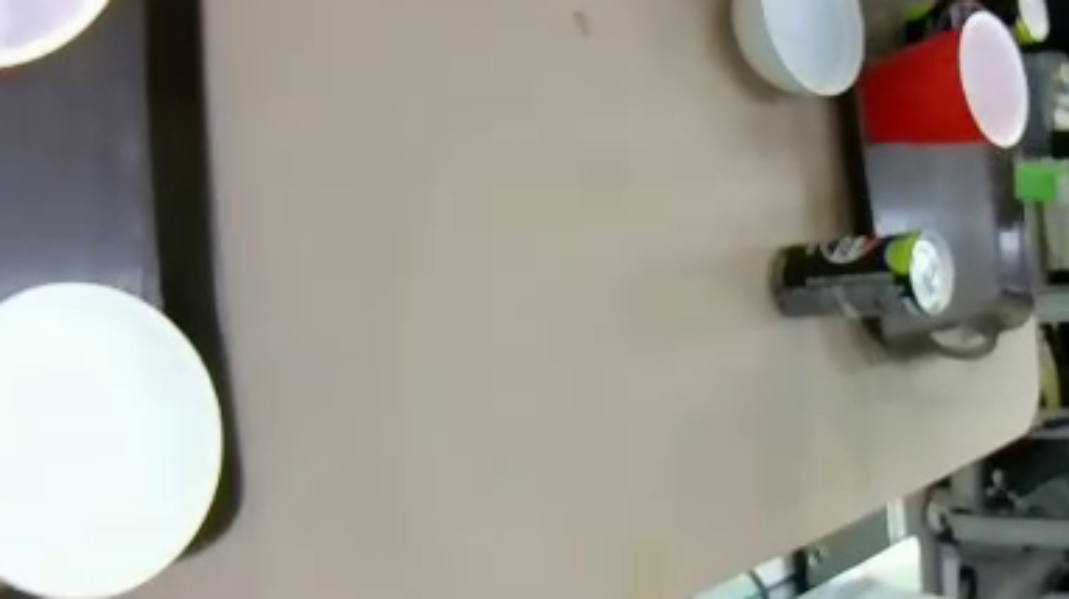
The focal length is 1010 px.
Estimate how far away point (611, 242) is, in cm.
65.4
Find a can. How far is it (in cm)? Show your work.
Position in the image: (854, 275)
Opposite edges: (861, 235), (865, 316)
Apparent size = sqrt((865 - 861)**2 + (316 - 235)**2) = 81 px
Physical size ~ 6.1 cm
Distance from the camera = focal length * physical size / apparent size = 1010 * 6.1 / 81 = 76.1 cm
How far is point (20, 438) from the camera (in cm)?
35.7
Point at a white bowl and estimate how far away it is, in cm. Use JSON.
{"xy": [798, 18], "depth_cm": 75.5}
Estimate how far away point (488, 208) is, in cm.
57.0
